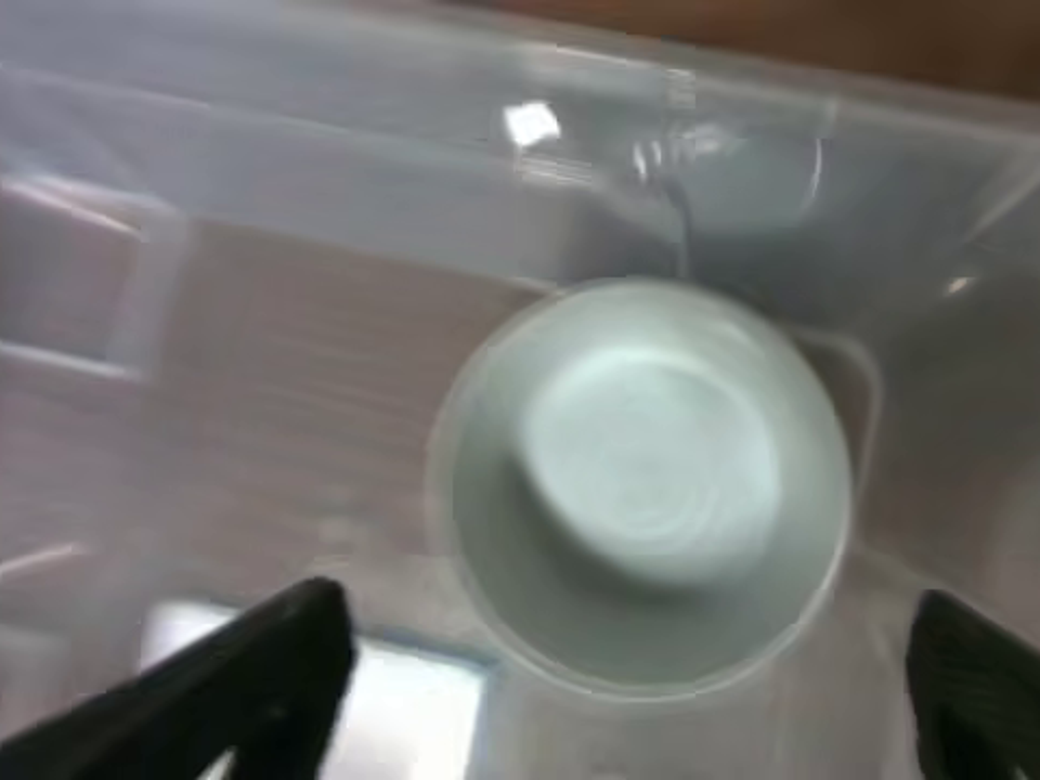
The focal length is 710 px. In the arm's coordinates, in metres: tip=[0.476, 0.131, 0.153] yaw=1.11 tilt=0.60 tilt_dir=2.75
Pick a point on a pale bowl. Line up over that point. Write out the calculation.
Pale bowl: pixel (648, 488)
Spot straight below the gripper: (641, 561)
Error right in the picture ≈ 0.003 m
Error up in the picture ≈ 0.025 m
Picture right, in the arm's axes = (cos(yaw), sin(yaw)) = (cos(1.11), sin(1.11)) = (0.445, 0.896)
Picture up, in the arm's axes = (-sin(yaw), cos(yaw)) = (-0.896, 0.445)
Move = error right * picture right + error up * picture up = 0.003 * (0.445, 0.896) + 0.025 * (-0.896, 0.445) = (-0.021, 0.014) m
Goal = tip + move = (0.476, 0.131) + (-0.021, 0.014) = (0.455, 0.145) m
Distance to move = sqrt((-0.021)^2 + 0.014^2) = 0.025 m
Lined up to begin with (within 0.02 m)? 0.025 >= 0.02, so no
